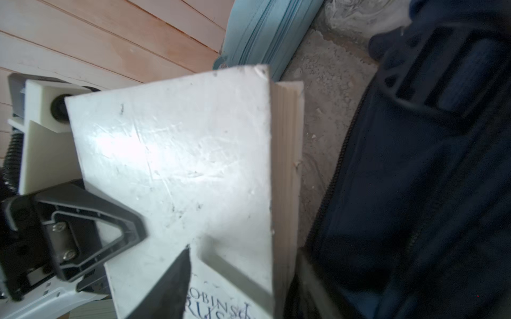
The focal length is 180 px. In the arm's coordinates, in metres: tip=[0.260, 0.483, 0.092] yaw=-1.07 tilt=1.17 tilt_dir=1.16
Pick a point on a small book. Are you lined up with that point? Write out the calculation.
Small book: at (189, 146)
Spot straight below the gripper: (323, 247)
Offset right in the picture ≈ 0.010 m (measured parallel to the ground, though from here the point appears left of the landing spot)
Offset up in the picture ≈ 0.047 m
Picture right, in the arm's axes = (cos(yaw), sin(yaw)) = (cos(-1.07), sin(-1.07)) = (0.480, -0.877)
Picture up, in the arm's axes = (-sin(yaw), cos(yaw)) = (0.877, 0.480)
Move = offset right × picture right + offset up × picture up = 0.010 × (0.480, -0.877) + 0.047 × (0.877, 0.480) = (0.046, 0.014) m
New position = tip + move = (0.260, 0.483) + (0.046, 0.014) = (0.306, 0.497) m
Length of the move = √(0.046² + 0.014²) = 0.048 m
Lined up (within 0.02 m)? 0.048 ≥ 0.02, so no
